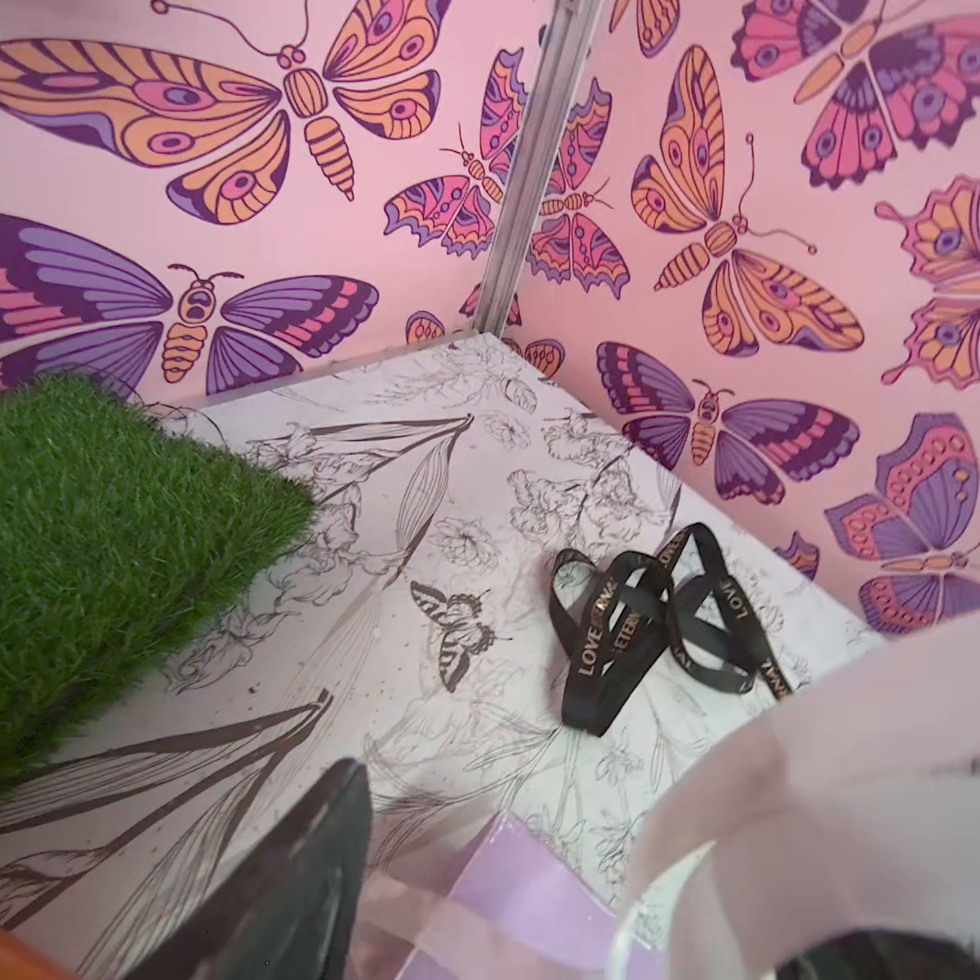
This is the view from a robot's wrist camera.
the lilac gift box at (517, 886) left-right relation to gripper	left
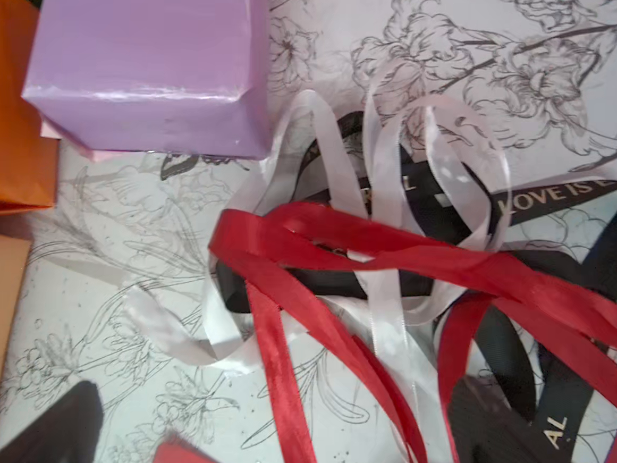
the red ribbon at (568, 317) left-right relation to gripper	right
